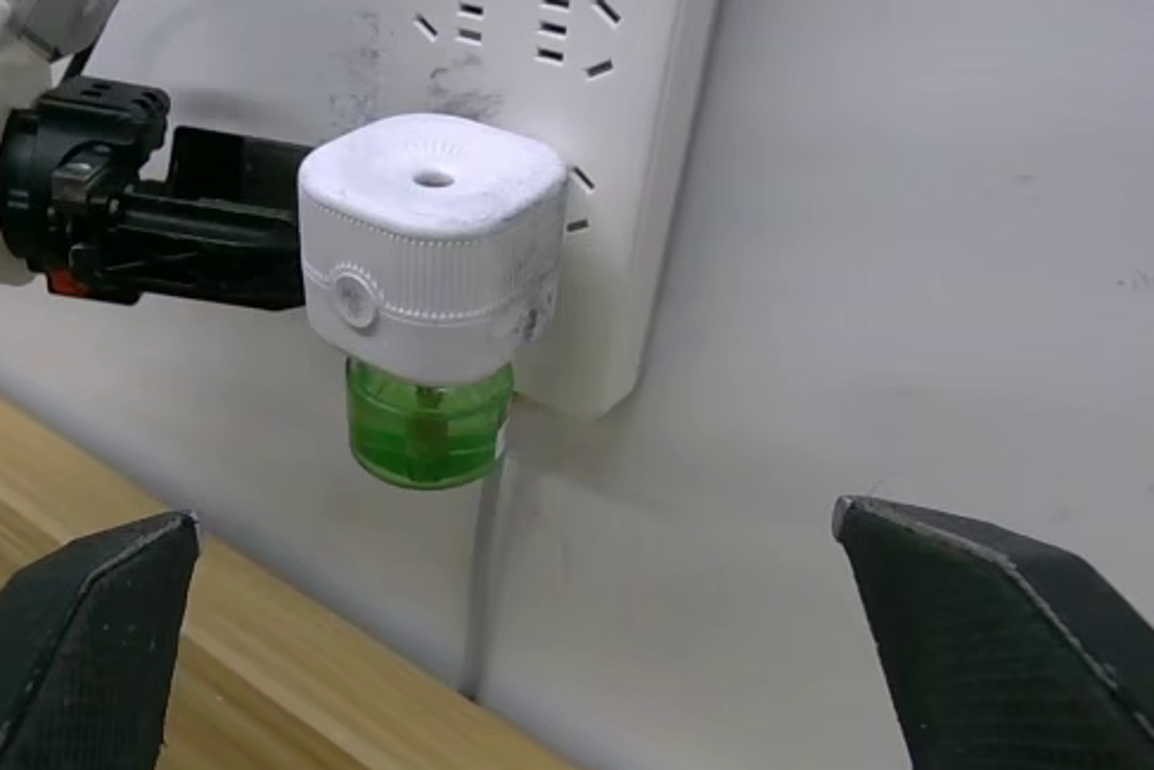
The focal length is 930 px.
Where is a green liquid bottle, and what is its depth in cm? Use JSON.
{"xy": [425, 439], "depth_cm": 23.3}
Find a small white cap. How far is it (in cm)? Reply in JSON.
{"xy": [430, 214], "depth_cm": 19.0}
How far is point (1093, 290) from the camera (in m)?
0.21
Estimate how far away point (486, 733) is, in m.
0.38
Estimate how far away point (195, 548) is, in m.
0.10
